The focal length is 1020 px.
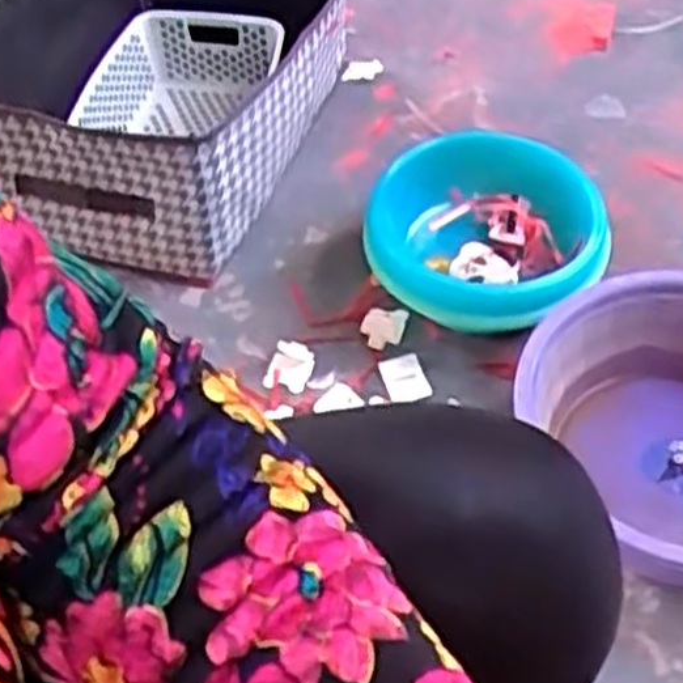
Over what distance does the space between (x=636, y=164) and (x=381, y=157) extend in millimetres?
314

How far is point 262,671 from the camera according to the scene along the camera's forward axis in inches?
11.27

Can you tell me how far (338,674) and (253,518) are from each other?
55mm

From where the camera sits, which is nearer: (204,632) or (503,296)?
(204,632)

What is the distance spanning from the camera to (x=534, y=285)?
94.9cm

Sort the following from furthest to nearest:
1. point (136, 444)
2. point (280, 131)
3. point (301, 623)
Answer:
point (280, 131)
point (136, 444)
point (301, 623)

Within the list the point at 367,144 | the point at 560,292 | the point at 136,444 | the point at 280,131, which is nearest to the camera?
the point at 136,444

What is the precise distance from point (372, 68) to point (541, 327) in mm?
627

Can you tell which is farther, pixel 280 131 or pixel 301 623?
pixel 280 131

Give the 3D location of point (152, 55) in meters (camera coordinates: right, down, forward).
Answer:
(-0.252, -0.381, 1.349)

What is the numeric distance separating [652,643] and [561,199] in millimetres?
457

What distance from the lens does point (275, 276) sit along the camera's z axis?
112.6cm

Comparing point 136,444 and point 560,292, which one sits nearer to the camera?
point 136,444

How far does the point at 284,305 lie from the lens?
1093mm

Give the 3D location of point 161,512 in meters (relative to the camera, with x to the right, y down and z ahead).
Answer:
(-0.054, 0.051, 0.312)

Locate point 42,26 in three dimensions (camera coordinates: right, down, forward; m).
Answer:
(-0.374, -0.394, 1.271)

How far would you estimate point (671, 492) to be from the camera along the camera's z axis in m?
0.91

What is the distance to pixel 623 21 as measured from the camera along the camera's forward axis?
4.848 feet

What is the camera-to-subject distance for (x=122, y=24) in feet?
4.33

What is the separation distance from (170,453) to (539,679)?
15.8cm

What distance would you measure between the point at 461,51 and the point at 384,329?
561 mm

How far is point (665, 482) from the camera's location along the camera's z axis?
91.8cm

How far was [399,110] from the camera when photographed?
4.505ft
